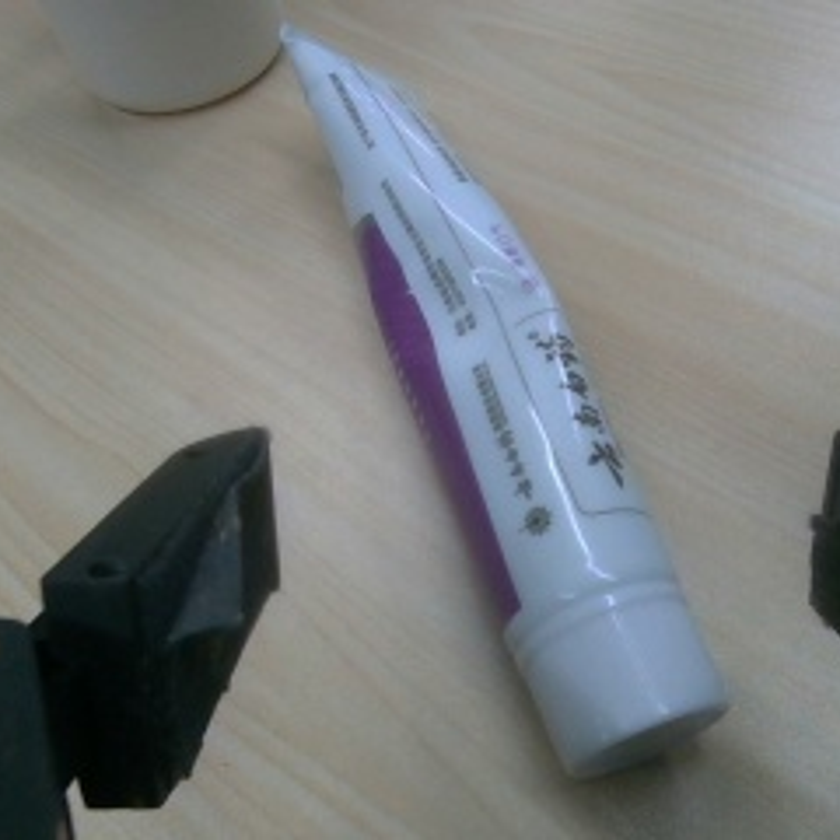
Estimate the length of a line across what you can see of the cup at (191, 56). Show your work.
True size ≈ 6.3 cm
Edge pixels: (68, 56), (271, 56)
Size in pixels = 271 - 68 = 203 px
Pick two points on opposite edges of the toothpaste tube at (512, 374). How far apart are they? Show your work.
True size ≈ 3.4 cm
Edge pixels: (417, 415), (575, 348)
Size in pixels = sqrt((575 - 417)^2 + (415 - 348)^2) = 172 px
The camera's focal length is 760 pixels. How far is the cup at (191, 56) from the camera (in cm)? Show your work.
Depth = focal length * true size / size in pixels = 760 * 6.3 / 203 = 23.6 cm
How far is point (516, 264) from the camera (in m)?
0.152
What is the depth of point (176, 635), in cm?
6.8
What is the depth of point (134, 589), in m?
0.062
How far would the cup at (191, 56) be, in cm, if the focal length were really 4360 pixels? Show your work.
Depth = focal length * true size / size in pixels = 4360 * 6.3 / 203 = 135.3 cm
